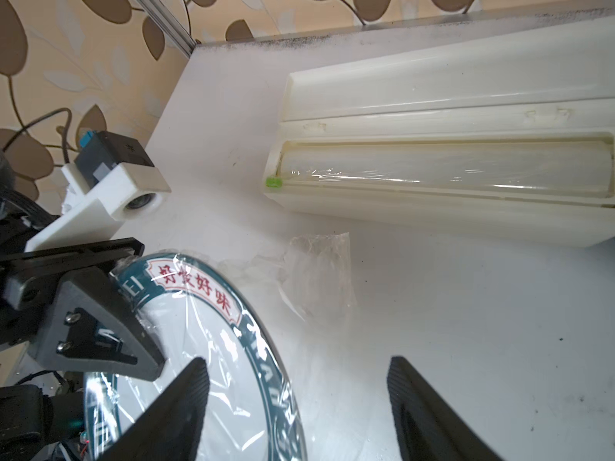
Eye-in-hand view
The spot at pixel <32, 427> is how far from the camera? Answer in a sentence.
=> It's 14 inches away.
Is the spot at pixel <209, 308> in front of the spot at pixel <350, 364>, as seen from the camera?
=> Yes.
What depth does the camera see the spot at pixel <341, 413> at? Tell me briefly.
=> Depth: 12 inches.
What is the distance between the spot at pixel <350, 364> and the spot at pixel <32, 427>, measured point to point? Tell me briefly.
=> Close to 18 inches.
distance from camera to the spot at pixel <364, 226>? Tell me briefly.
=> Roughly 14 inches from the viewpoint.
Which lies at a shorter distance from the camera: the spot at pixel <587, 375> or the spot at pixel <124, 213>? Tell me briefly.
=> Looks like the spot at pixel <124, 213>.
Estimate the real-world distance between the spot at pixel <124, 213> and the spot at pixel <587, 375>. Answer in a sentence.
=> It's about 15 inches.
